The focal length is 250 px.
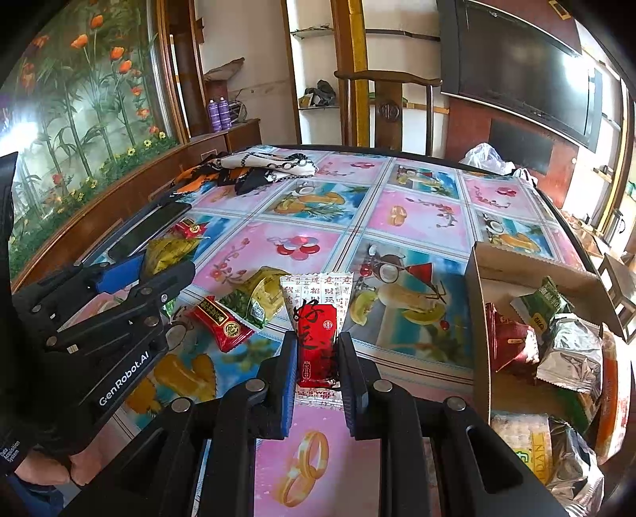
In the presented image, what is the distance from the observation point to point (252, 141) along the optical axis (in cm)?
149.9

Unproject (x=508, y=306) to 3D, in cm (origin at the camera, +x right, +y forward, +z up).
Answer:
(18.5, 17.7, -3.1)

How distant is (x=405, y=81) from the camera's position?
725 millimetres

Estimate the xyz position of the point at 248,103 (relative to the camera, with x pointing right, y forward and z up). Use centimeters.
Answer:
(-47.8, 141.1, 124.2)

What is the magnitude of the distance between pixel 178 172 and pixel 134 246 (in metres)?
1.116

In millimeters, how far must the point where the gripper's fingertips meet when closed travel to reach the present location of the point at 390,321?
84

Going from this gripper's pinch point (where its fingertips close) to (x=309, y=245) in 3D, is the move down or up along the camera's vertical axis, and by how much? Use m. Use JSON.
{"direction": "up", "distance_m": 0.068}

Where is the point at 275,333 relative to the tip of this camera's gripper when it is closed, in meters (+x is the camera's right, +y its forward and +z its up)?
(-0.032, 0.060, -0.010)

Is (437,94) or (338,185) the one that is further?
(437,94)

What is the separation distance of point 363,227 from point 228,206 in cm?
21.6

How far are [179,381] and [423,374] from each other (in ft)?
0.611

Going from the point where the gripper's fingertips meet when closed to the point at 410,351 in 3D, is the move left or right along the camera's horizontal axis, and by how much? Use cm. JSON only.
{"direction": "right", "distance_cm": 7.1}

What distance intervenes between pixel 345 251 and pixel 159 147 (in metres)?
1.332

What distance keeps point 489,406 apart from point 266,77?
1.870m

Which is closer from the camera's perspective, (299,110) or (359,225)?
(359,225)

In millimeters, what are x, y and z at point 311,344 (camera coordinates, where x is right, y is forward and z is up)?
(-1, 110, -32)

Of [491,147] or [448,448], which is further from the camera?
[491,147]

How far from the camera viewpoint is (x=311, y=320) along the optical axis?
0.377ft

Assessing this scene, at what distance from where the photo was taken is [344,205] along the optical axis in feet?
1.087

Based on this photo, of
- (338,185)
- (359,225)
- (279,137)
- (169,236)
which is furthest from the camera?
(279,137)

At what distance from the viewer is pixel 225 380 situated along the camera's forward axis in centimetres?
16.1

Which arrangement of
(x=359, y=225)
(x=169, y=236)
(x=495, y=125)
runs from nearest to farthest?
(x=359, y=225), (x=169, y=236), (x=495, y=125)

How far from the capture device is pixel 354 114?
3.995 feet

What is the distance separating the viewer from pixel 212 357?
0.576ft

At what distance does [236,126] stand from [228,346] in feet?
5.210

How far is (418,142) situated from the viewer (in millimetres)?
1264

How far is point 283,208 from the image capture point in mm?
339
